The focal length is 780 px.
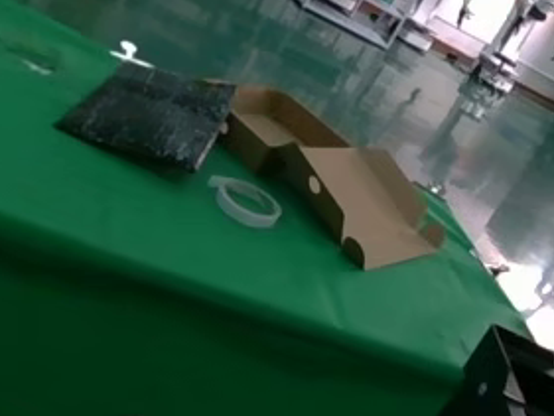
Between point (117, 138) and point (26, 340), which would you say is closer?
point (26, 340)

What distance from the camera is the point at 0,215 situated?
76.9cm

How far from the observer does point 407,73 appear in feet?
22.202

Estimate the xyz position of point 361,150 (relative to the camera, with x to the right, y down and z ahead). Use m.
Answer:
(0.142, -0.095, 1.281)

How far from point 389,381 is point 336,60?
5.191 m

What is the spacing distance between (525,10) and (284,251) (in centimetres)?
770.5

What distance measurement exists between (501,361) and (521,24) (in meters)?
8.028

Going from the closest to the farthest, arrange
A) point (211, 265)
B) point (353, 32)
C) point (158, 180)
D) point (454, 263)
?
point (211, 265) → point (158, 180) → point (454, 263) → point (353, 32)

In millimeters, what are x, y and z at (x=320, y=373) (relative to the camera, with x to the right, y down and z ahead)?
(52, 185, 903)

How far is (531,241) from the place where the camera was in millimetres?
4461

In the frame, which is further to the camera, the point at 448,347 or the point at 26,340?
the point at 448,347

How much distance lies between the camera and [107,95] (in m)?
1.081

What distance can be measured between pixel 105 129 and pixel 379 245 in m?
0.398

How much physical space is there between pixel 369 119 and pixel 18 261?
169.97 inches

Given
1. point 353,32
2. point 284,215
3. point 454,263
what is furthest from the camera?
point 353,32

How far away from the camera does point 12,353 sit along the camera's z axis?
0.813 m

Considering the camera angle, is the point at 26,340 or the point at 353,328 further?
the point at 353,328

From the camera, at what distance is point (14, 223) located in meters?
0.771

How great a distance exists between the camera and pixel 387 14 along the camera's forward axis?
7710 millimetres

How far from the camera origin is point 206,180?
104.0 cm

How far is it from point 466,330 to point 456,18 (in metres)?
7.594

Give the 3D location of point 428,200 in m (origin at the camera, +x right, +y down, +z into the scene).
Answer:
(0.278, -0.014, 1.401)

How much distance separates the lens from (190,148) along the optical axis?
1013mm
